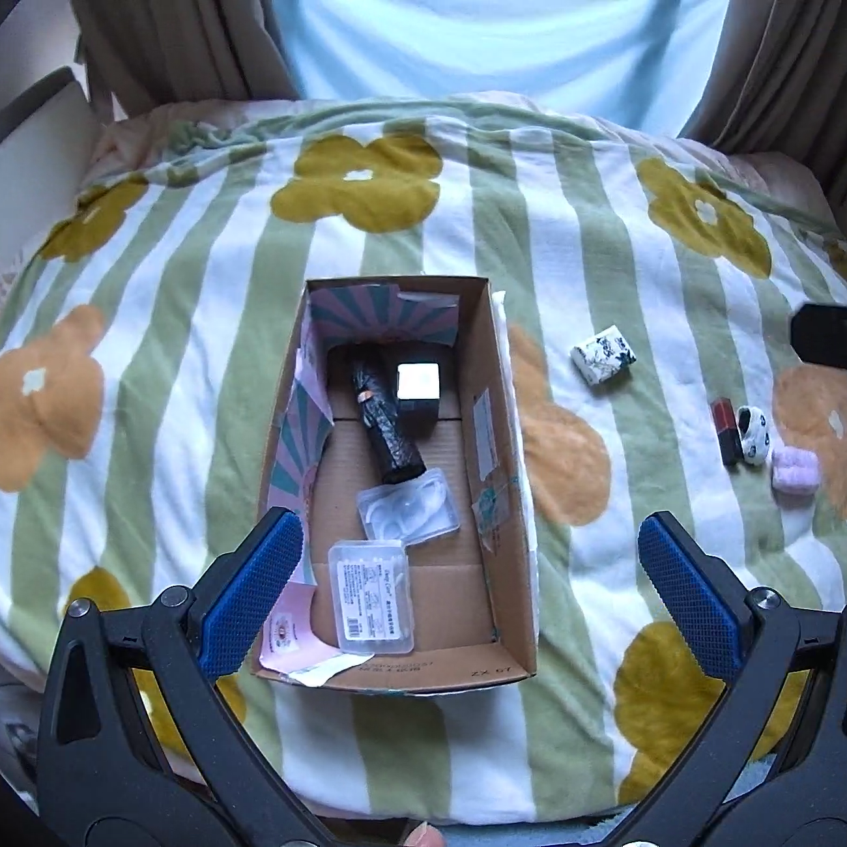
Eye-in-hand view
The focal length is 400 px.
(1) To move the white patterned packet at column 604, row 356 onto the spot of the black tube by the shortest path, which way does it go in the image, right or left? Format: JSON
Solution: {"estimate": "left"}
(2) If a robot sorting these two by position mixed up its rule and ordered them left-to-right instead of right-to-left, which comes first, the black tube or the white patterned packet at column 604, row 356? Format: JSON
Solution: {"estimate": "the black tube"}
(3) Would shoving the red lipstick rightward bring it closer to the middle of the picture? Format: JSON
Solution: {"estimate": "no"}
